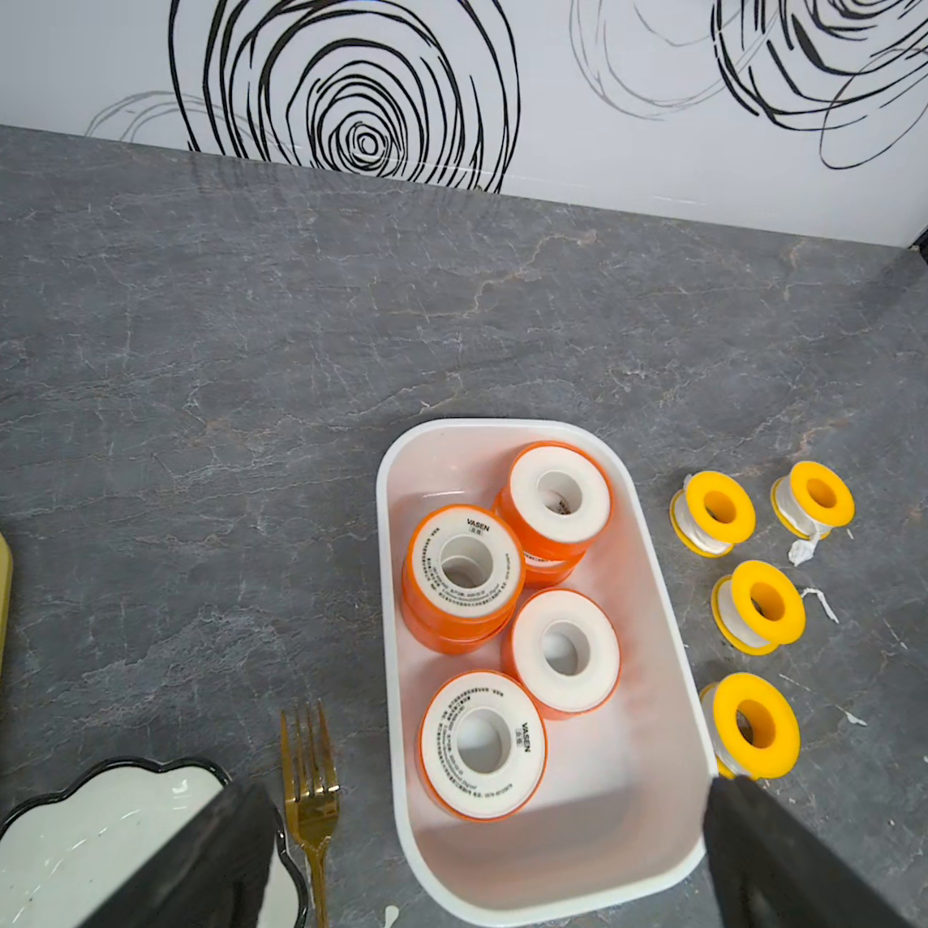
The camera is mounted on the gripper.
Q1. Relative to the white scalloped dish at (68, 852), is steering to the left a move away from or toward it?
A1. toward

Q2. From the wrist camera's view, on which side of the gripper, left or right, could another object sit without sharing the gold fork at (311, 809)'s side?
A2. right

